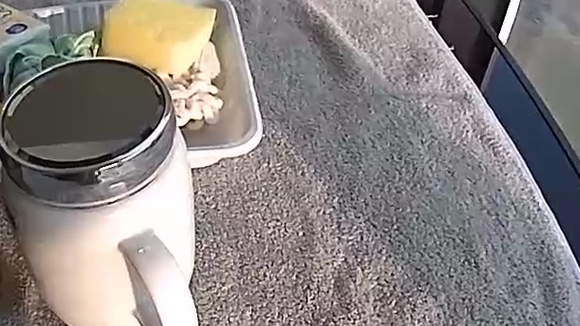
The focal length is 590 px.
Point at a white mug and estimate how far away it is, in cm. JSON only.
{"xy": [105, 221], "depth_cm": 23.0}
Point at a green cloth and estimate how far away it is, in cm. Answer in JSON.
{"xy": [43, 51], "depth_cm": 38.1}
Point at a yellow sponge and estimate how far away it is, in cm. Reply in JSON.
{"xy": [159, 28], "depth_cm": 37.1}
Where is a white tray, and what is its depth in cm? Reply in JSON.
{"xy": [238, 135], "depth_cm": 35.7}
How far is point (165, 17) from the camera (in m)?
0.378
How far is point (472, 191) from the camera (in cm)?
37.0
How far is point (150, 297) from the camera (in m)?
0.230
